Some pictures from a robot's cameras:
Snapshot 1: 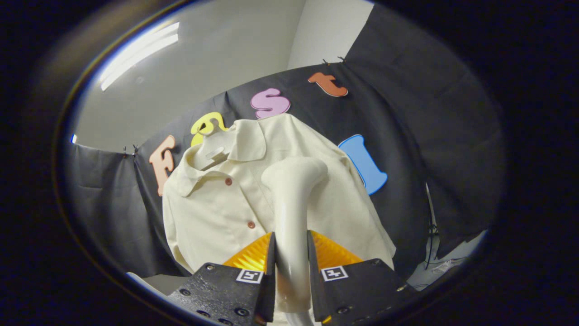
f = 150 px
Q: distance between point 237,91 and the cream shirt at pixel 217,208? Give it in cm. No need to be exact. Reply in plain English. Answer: I get 88 cm.
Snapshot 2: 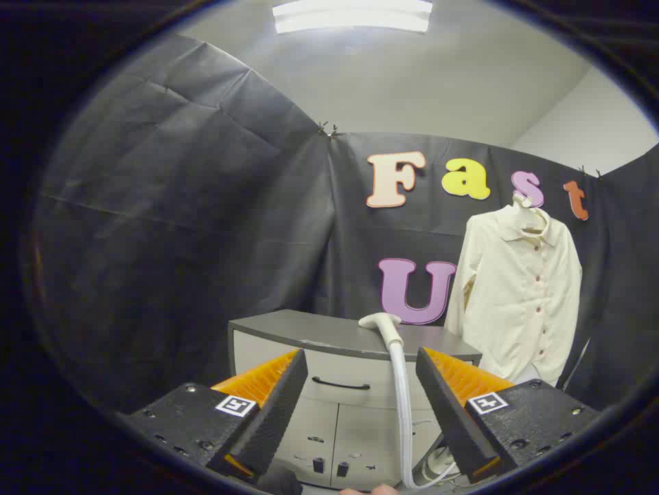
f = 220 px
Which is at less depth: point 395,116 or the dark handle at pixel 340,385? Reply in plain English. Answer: The nearer one is the dark handle at pixel 340,385.
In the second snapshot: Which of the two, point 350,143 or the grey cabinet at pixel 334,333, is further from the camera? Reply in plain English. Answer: Point 350,143 is the farther one.
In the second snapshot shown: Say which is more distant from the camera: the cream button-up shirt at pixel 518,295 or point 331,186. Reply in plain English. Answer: Farther: point 331,186
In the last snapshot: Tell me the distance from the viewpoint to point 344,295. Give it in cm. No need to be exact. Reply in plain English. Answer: It's 89 cm away.
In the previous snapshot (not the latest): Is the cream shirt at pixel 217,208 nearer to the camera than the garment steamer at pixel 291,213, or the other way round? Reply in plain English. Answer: The garment steamer is nearer the lens.
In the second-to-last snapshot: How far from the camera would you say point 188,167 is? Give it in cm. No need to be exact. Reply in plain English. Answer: The camera is 25 cm from point 188,167.
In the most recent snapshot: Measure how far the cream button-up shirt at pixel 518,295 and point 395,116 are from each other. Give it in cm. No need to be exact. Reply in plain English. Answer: Approximately 197 cm.
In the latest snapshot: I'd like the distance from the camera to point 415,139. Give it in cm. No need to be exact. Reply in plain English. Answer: Its depth is about 96 cm.
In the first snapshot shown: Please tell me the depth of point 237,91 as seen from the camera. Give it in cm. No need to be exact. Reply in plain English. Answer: Somewhere near 78 cm.
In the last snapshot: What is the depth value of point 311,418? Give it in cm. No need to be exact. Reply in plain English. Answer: The camera is 35 cm from point 311,418.
